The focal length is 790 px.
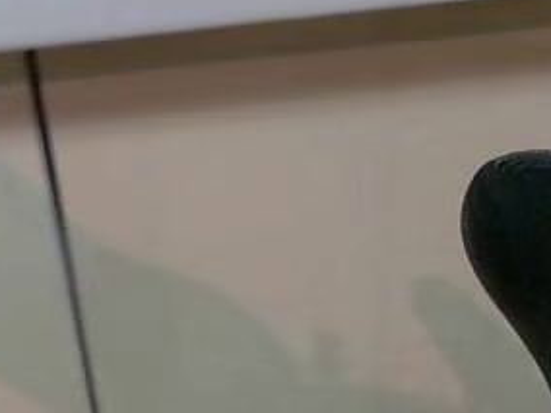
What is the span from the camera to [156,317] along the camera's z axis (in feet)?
0.960

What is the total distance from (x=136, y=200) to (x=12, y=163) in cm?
4.3

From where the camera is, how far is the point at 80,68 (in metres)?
0.229

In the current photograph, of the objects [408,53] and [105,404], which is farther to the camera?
[105,404]

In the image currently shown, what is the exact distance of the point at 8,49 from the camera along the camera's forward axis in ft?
0.700

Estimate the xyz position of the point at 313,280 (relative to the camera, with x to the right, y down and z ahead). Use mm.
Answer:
(13, 26, 295)

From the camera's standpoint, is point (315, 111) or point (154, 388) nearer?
point (315, 111)

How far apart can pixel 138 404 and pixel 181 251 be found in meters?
0.077

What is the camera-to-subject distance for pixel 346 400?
333 millimetres

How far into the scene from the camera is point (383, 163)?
0.270m

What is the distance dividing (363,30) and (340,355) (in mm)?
137

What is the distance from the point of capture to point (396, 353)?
32.2 cm

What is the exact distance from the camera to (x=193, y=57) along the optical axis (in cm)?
23.4

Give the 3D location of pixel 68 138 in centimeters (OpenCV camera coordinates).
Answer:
(-6.6, -2.2, 24.3)

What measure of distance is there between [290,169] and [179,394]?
110 millimetres

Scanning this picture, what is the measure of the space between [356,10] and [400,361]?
155mm

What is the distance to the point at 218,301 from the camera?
0.962 ft

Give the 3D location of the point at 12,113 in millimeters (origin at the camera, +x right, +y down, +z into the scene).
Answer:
(-82, -29, 234)

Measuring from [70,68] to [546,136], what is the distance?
0.160m

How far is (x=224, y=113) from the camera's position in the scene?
0.814 ft
